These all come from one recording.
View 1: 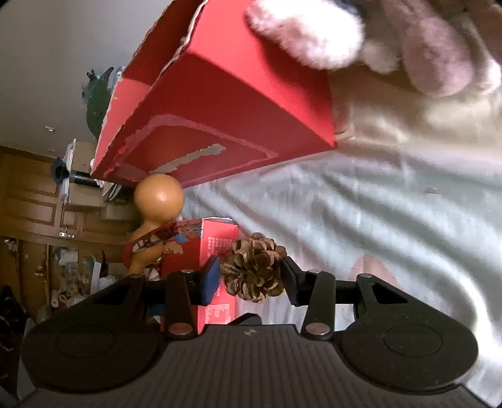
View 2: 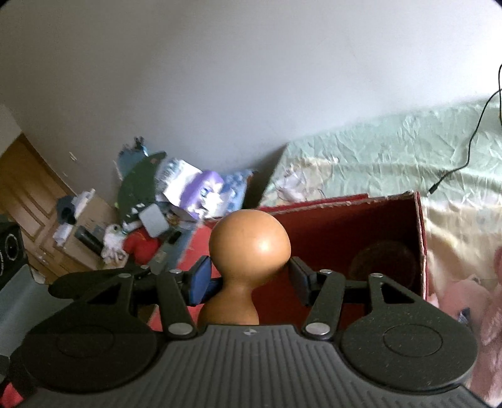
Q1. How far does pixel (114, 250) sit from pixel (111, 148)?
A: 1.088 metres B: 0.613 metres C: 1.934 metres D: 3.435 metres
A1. B

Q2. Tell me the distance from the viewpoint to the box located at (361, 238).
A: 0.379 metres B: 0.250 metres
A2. B

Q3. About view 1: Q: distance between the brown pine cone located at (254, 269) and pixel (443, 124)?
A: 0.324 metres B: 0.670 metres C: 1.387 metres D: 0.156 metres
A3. D

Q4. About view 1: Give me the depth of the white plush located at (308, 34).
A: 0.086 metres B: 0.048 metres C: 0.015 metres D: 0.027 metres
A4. A

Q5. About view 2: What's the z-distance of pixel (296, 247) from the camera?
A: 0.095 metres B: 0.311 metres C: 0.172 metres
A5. B

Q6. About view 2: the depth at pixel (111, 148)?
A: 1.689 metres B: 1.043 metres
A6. B

